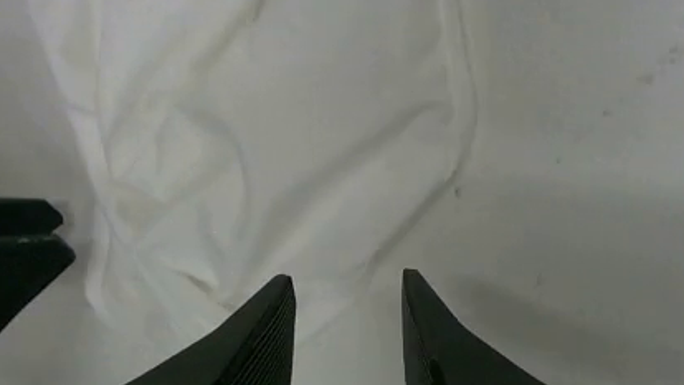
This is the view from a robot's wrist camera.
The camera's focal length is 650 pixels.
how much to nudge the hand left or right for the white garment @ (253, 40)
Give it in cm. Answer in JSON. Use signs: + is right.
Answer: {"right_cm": -3.4}
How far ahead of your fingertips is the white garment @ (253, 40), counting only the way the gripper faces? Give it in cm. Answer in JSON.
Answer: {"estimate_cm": 10.9}
